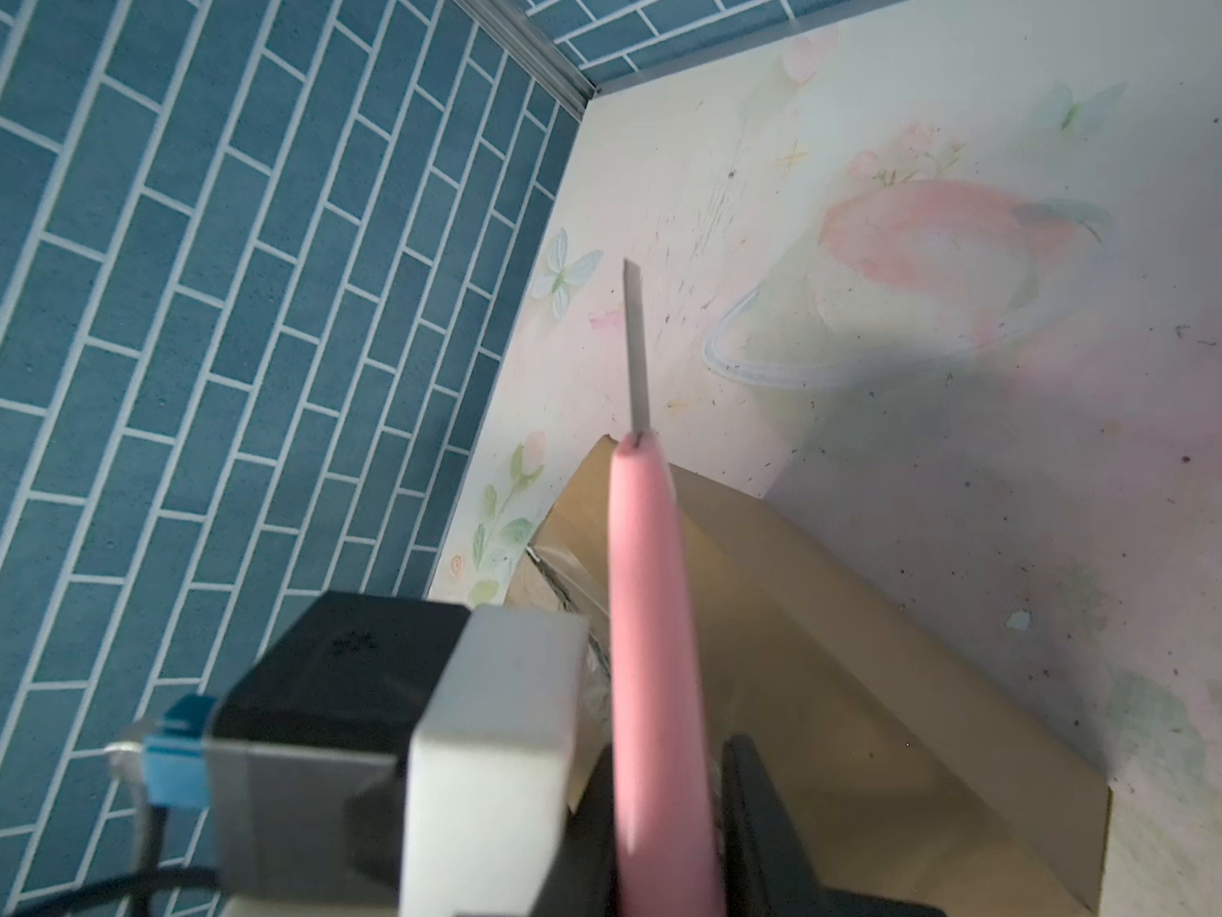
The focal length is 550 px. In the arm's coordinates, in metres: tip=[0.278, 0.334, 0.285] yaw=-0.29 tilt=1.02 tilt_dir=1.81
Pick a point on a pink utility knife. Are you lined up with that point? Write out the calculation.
Pink utility knife: at (648, 617)
Spot straight below the gripper: (873, 725)
Gap right in the picture ≈ 0.016 m (measured parallel to the ground, though from here the point appears left of the landing spot)
Gap up in the picture ≈ 0.020 m
Picture right, in the arm's axes = (cos(yaw), sin(yaw)) = (cos(-0.29), sin(-0.29)) = (0.958, -0.286)
Picture up, in the arm's axes = (-sin(yaw), cos(yaw)) = (0.286, 0.958)
Move = gap right · picture right + gap up · picture up = 0.016 · (0.958, -0.286) + 0.020 · (0.286, 0.958) = (0.021, 0.015) m
Goal = tip + move = (0.278, 0.334) + (0.021, 0.015) = (0.299, 0.349) m
Distance to move = √(0.021² + 0.015²) = 0.026 m
Lined up (within 0.02 m)? 0.026 ≥ 0.02, so no
